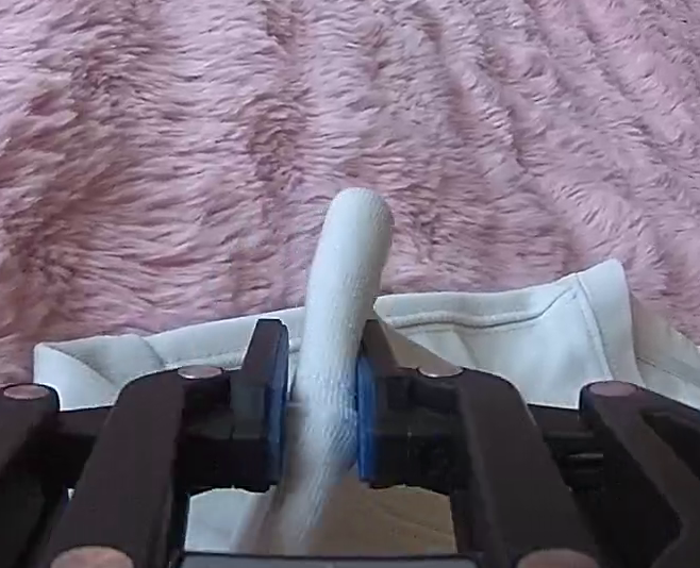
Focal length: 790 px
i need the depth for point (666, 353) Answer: 311 millimetres
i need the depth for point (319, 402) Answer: 128 millimetres
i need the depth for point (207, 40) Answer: 284 millimetres
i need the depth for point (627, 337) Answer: 277 millimetres
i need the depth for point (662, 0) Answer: 840 millimetres
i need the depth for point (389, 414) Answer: 110 millimetres
